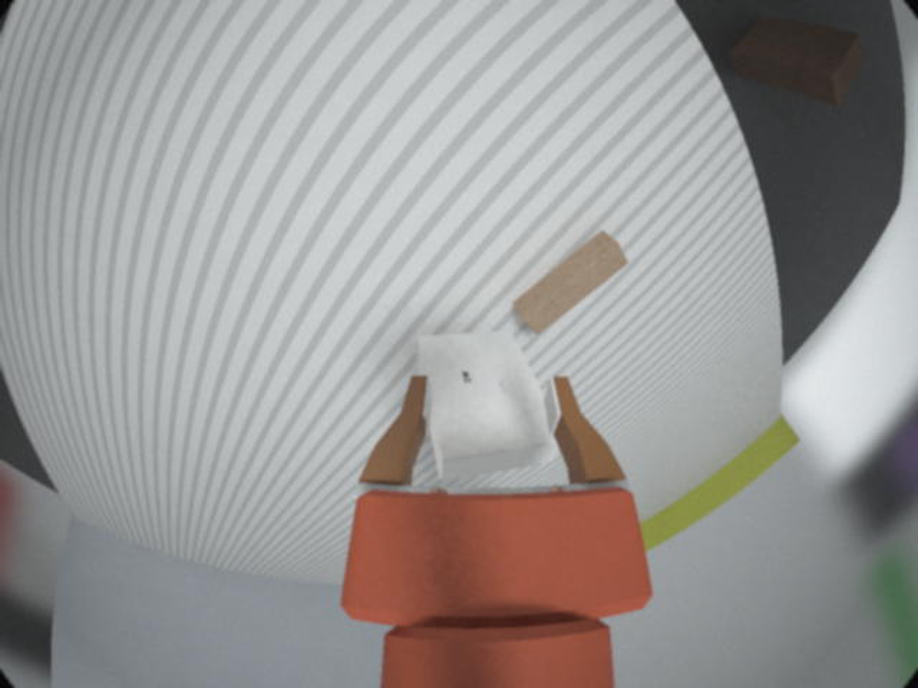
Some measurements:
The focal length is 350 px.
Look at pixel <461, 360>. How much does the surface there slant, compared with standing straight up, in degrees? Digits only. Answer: 0
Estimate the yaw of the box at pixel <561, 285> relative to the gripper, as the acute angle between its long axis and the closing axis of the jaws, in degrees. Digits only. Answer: 41
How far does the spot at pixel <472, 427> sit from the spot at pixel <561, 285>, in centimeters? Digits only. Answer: 11.0
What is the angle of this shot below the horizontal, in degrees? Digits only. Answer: 47
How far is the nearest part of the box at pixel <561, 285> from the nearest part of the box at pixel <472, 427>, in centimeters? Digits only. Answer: 1.6
